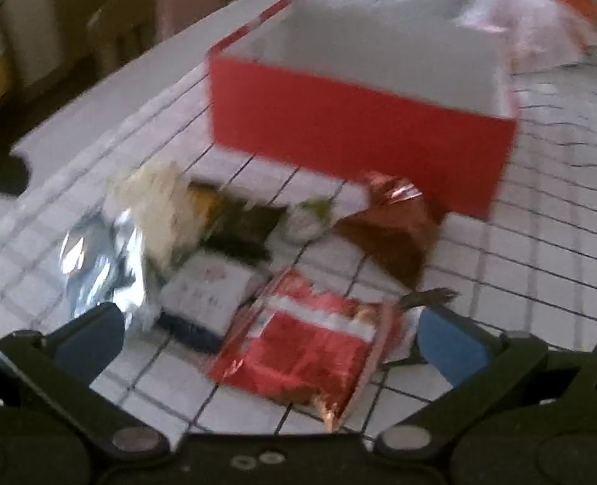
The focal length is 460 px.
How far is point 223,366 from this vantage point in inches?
11.09

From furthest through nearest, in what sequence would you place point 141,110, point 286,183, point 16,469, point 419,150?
1. point 141,110
2. point 286,183
3. point 419,150
4. point 16,469

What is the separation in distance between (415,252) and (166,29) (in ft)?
2.794

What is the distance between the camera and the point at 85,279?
0.990 feet

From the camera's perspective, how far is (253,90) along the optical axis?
1.274 feet

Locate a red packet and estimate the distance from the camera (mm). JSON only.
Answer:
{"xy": [307, 350], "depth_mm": 267}

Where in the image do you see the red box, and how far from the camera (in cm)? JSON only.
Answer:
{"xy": [357, 125], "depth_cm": 37.4}

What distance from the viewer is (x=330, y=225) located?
387mm

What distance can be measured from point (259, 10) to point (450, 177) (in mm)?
585

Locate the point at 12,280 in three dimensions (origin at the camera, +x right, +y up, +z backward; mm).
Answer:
(-232, -36, -322)

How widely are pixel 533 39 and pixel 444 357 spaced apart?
0.667 metres

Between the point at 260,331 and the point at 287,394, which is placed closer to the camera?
the point at 287,394

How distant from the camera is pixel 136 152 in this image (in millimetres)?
448

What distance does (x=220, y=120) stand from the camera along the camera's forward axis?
430mm

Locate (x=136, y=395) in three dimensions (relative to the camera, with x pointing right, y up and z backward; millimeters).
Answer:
(-102, -100, -269)

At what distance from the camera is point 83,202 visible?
1.289ft

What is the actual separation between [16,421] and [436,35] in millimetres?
551

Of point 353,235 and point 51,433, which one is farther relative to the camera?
point 353,235

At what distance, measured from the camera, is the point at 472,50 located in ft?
1.578
